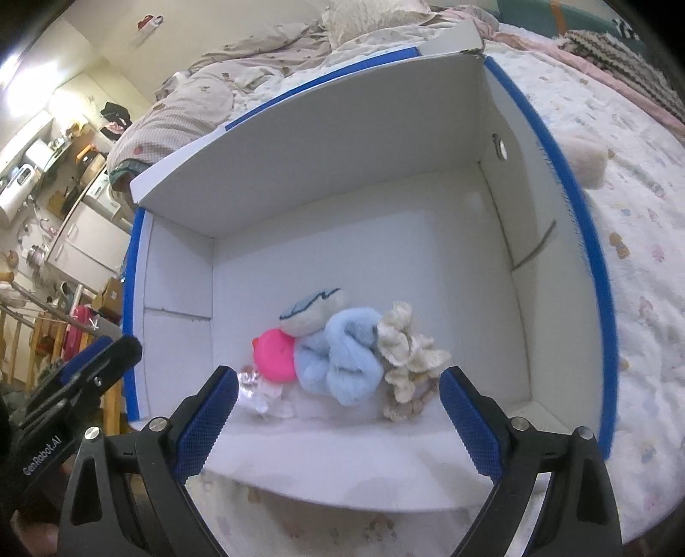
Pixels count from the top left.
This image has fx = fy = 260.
[request] Which is closer to the camera if you compare the grey-and-blue plush seen at (311, 315) and the white box seen at (385, 180)?
[reply] Out of the grey-and-blue plush seen at (311, 315) and the white box seen at (385, 180), closest to the camera is the grey-and-blue plush.
[request] What width must the gripper clear to close on the grey-and-blue plush seen at (311, 315)?
[reply] For the grey-and-blue plush seen at (311, 315), the width is 2.6 centimeters.
[request] Which would the camera see as farther away: the light blue cloth seen at (349, 358) or the pink toy seen at (276, 356)?
[reply] Between the light blue cloth seen at (349, 358) and the pink toy seen at (276, 356), the one lying at greater depth is the pink toy.
